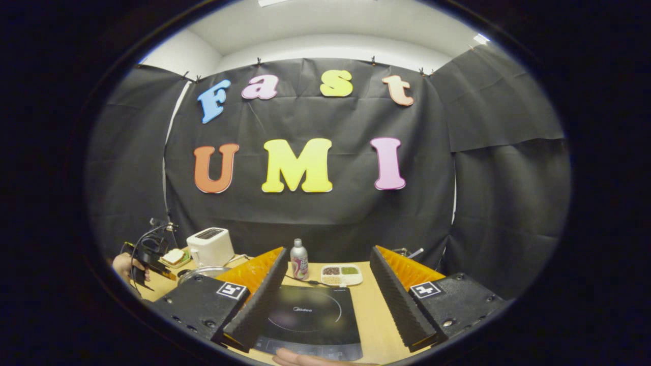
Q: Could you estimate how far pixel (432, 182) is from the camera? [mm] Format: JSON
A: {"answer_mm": 753}
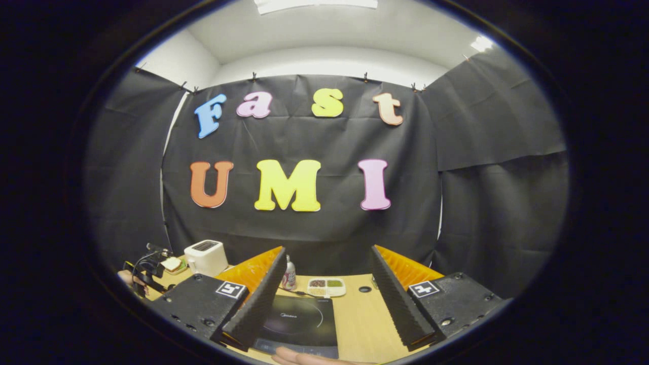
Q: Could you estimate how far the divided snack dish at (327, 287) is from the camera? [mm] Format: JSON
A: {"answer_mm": 570}
